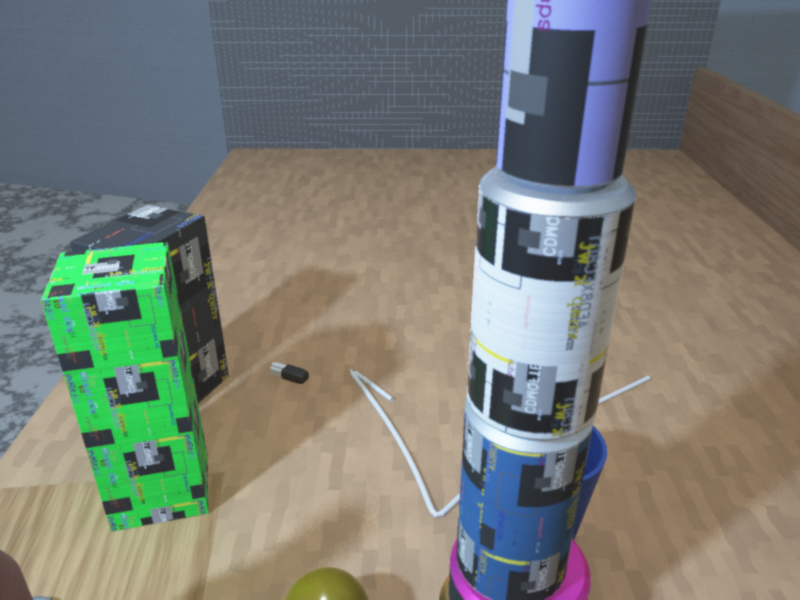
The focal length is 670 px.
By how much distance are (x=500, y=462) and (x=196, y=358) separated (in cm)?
39.0

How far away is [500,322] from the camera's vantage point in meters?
0.30

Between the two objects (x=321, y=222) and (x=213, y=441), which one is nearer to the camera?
(x=213, y=441)

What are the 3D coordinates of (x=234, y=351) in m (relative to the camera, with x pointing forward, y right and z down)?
(0.734, -0.180, 0.056)

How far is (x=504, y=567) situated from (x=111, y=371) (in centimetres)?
28.2

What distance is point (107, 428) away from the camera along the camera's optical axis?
0.47 metres

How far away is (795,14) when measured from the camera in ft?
7.04

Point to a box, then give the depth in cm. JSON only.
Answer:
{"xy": [130, 381], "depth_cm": 45.9}

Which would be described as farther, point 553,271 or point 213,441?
point 213,441

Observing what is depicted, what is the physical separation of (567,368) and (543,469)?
0.06 m

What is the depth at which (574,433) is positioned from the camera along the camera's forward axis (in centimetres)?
32.2

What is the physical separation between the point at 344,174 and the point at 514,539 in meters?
0.97

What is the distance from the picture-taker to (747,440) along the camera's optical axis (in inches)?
23.98

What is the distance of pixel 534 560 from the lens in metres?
0.36

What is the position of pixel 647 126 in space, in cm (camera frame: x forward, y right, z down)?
(135.2, 49.7, -34.9)

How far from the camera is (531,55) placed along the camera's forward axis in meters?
0.25

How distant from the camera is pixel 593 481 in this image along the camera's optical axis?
447 mm
